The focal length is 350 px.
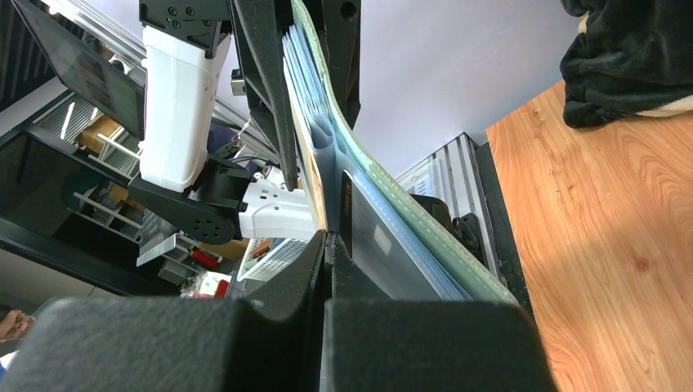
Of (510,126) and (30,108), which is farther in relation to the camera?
(30,108)

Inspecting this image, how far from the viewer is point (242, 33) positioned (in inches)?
7.43

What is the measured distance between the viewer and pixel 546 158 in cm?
50.4

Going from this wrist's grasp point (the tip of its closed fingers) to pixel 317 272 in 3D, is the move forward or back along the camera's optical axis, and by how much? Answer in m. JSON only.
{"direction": "back", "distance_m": 0.051}

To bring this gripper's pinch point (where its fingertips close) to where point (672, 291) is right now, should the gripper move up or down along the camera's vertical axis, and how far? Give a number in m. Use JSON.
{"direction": "down", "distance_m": 0.069}

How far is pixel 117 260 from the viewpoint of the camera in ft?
12.910

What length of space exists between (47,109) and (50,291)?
191.2 cm

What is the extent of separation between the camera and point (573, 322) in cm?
36.1

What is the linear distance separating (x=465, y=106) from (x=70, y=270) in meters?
4.084

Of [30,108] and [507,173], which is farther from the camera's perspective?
[30,108]

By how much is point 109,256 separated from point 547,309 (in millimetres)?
4543

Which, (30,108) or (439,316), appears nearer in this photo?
(439,316)

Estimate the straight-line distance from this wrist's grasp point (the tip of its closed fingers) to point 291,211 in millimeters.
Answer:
270

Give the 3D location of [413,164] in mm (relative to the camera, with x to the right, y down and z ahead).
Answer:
(153, -63, 762)

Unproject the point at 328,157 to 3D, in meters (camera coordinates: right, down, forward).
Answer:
(-0.005, -0.014, 0.132)

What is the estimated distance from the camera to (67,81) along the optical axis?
0.691 m

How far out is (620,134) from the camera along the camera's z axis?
1.424ft

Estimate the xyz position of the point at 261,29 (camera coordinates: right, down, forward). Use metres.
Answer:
(-0.038, -0.075, 0.160)

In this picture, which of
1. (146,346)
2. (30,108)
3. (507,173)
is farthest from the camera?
(30,108)

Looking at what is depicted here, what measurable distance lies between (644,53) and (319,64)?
0.416 meters

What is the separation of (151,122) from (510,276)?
0.458 m

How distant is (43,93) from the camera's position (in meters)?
3.781

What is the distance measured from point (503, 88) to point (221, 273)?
12.672ft

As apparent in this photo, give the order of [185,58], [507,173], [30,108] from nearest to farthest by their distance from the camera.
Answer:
[185,58] < [507,173] < [30,108]

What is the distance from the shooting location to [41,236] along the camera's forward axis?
3403 millimetres

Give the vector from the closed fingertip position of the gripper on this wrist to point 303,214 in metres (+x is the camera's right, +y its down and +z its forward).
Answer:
(-0.041, 0.005, 0.266)

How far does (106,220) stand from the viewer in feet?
13.541
